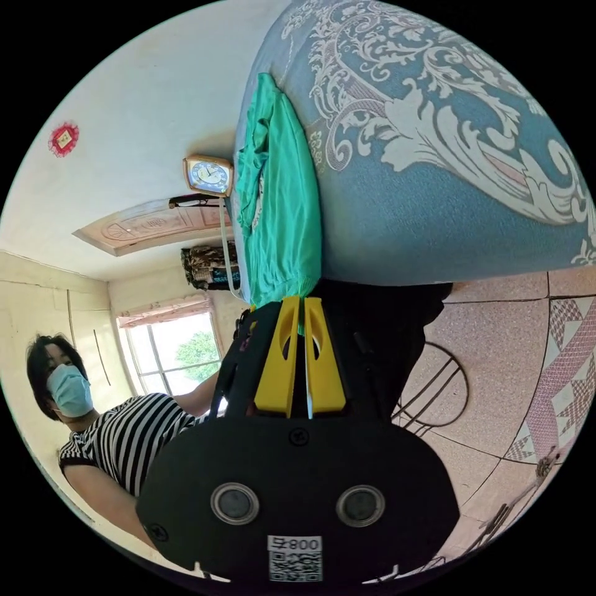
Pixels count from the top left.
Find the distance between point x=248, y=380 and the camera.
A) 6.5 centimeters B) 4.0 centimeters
A
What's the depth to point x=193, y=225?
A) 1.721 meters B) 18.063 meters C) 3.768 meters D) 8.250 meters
A
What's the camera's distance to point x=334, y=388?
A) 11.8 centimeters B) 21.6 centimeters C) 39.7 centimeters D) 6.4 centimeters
D
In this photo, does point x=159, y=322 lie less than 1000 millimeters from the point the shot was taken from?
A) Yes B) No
B
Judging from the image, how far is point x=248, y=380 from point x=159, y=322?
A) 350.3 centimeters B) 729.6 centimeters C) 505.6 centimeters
A
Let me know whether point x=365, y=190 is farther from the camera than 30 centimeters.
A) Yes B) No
B
